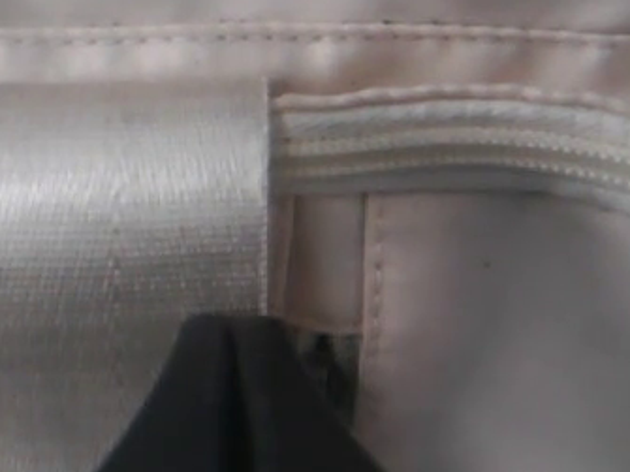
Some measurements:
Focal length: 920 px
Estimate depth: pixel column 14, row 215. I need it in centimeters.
Pixel column 14, row 215 sits about 11.2 centimeters away.
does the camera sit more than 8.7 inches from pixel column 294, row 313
no
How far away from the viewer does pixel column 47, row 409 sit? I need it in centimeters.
I'd estimate 11.9 centimeters.
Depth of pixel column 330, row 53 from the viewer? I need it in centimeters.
Approximately 13.1 centimeters.
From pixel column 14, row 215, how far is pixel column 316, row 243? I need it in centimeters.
About 4.1 centimeters apart.
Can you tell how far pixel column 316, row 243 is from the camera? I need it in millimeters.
I'd estimate 128 millimeters.
